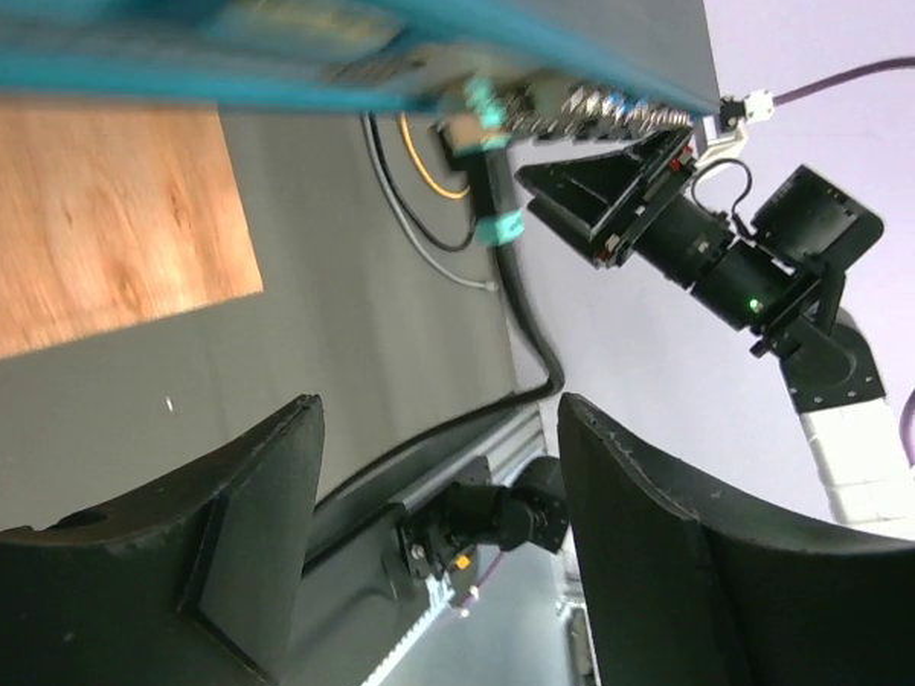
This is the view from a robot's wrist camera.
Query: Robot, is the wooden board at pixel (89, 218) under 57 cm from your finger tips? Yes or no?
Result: Yes
